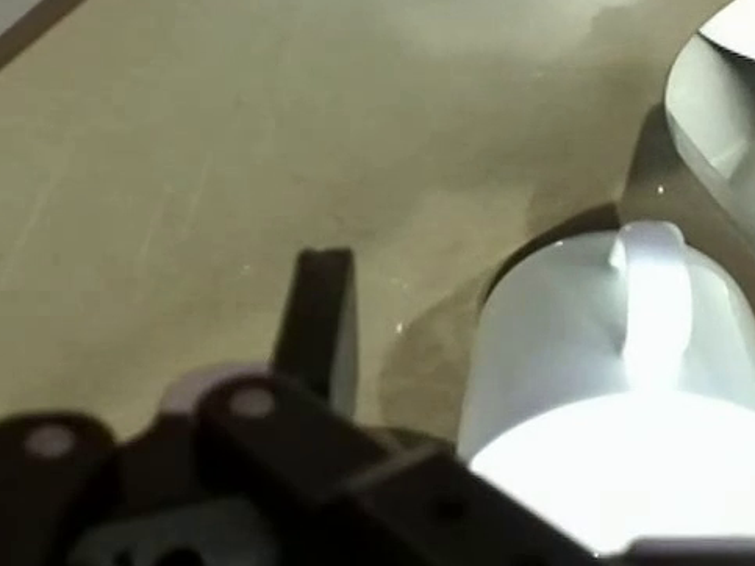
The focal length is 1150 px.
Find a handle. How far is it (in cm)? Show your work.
Pixel: (647, 254)
Opposite edges: (647, 220), (662, 380)
Size in pixels = √((662 − 647)² + (380 − 220)²) = 161 px
Physical size ≈ 3.6 cm
Depth = focal length × physical size ÷ size in pixels = 1150 × 3.6 ÷ 161 = 25.7 cm
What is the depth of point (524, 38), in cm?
27.9
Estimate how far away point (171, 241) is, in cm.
32.3
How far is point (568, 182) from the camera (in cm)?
30.4
